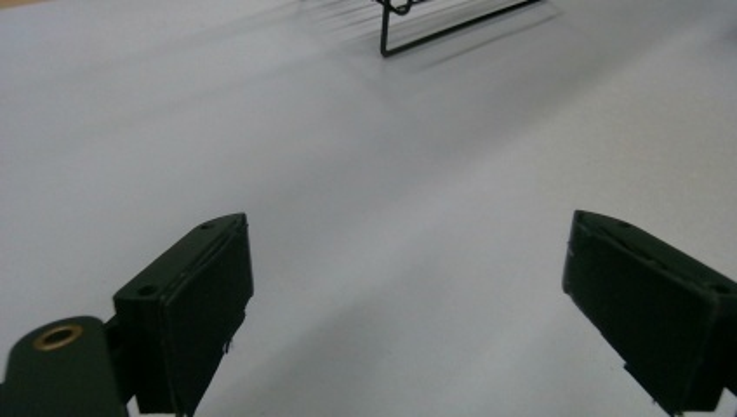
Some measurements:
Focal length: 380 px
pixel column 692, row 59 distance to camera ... 11.4 inches
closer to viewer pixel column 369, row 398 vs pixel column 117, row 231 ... pixel column 369, row 398
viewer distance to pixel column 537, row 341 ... 5.7 inches
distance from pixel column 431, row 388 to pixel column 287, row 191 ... 4.3 inches
